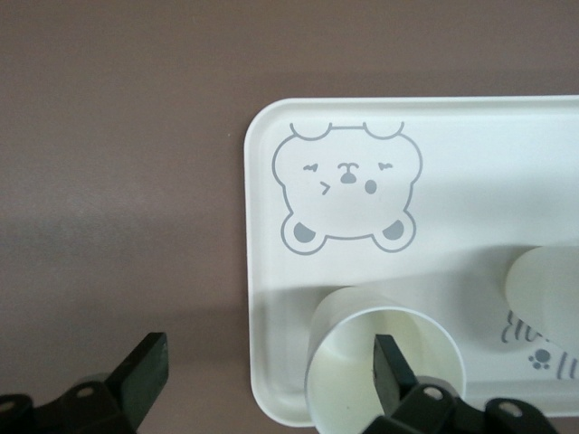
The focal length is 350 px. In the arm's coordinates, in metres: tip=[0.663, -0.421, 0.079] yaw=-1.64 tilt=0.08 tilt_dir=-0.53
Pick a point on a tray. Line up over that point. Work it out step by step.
Tray: pixel (384, 192)
Going straight down, the gripper lands at: (273, 309)
Offset right in the picture ≈ 0.079 m
Offset up in the picture ≈ 0.080 m
Picture right, in the arm's axes = (cos(yaw), sin(yaw)) = (cos(-1.64), sin(-1.64)) = (-0.069, -0.998)
Picture up, in the arm's axes = (-sin(yaw), cos(yaw)) = (0.998, -0.069)
Move = offset right · picture right + offset up · picture up = 0.079 · (-0.069, -0.998) + 0.080 · (0.998, -0.069) = (0.074, -0.084) m
Goal = tip + move = (0.663, -0.421) + (0.074, -0.084) = (0.737, -0.505) m
Length of the move = √(0.074² + (-0.084)²) = 0.112 m
Lined up to begin with (within 0.02 m)? 0.112 ≥ 0.02, so no
